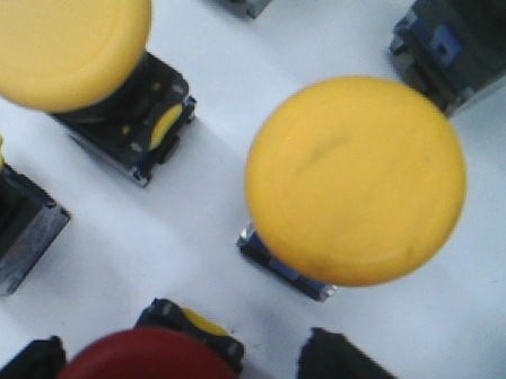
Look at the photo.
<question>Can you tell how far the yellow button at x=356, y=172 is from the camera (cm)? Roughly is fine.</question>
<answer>10 centimeters</answer>
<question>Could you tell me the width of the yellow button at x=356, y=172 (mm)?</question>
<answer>37 millimeters</answer>
